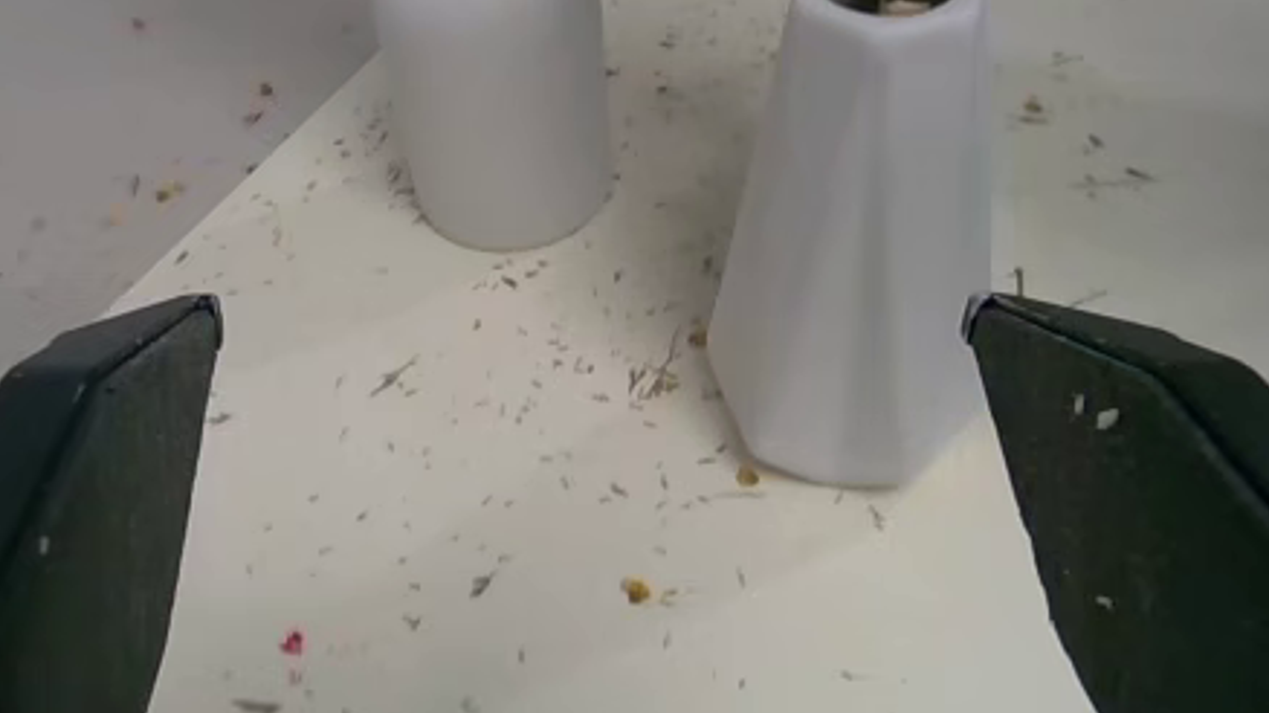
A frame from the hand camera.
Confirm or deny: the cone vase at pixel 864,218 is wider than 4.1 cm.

Yep.

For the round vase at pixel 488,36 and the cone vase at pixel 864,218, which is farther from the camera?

My answer is the round vase.

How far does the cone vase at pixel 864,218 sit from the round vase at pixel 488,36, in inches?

Approximately 5.4 in.

